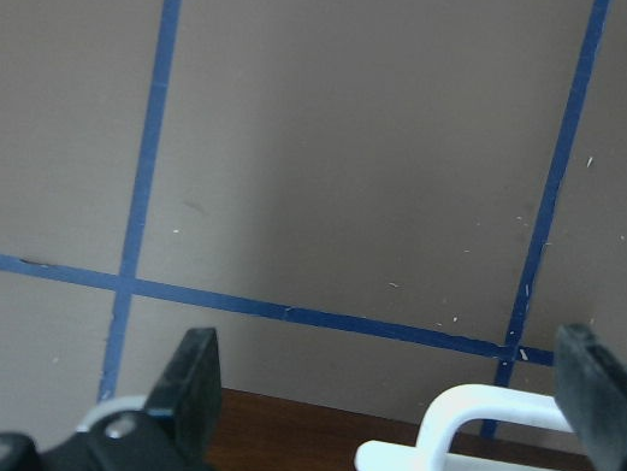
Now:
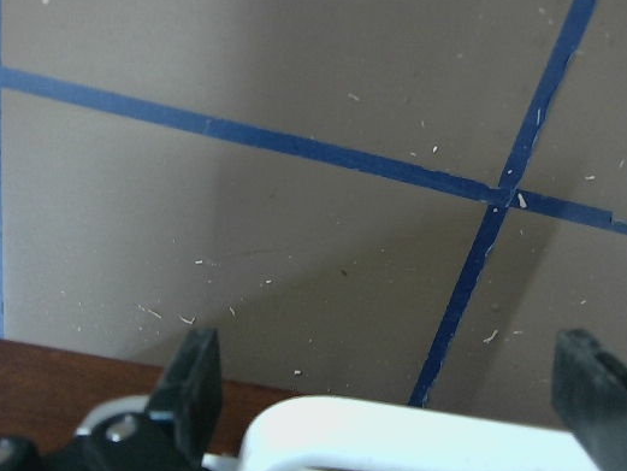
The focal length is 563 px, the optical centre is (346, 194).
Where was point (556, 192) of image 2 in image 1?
[548, 345]
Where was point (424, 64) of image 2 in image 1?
[442, 259]
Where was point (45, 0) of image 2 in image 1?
[176, 231]
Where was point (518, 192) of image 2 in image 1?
[519, 348]
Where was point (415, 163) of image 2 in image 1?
[442, 331]
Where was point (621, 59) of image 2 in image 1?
[577, 247]
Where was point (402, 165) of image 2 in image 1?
[432, 333]
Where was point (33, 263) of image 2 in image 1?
hidden
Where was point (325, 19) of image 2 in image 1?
[372, 233]
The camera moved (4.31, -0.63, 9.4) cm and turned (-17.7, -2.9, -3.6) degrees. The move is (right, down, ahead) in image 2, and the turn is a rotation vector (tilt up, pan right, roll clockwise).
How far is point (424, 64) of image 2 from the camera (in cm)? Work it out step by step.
In image 1: (442, 259)
Lens distortion: small
With the camera's turn undone = (442, 259) rotated by (17.7, 2.9, 3.6) degrees = (474, 90)
Disparity in x = 474 - 424 = 50 px
Pixels from centre = 474 - 346 = 128 px
Depth = (focal length * move right - pixels from centre * move ahead) / disparity = (563 * 4.31 - 128 * 9.4) / 50 = (2426.53 - 1203.2) / 50 = 1223.33 / 50 = 24.5 cm
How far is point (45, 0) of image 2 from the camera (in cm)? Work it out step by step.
In image 1: (176, 231)
Lens distortion: small
With the camera's turn undone = (176, 231) rotated by (17.7, 2.9, 3.6) degrees = (206, 45)
Disparity in x = 206 - 45 = 161 px
Pixels from centre = 206 - 346 = -140 px
Depth = (focal length * move right - pixels from centre * move ahead) / disparity = (563 * 4.31 - (-140) * 9.4) / 161 = (2426.53 - (-1316)) / 161 = 3742.53 / 161 = 23.2 cm
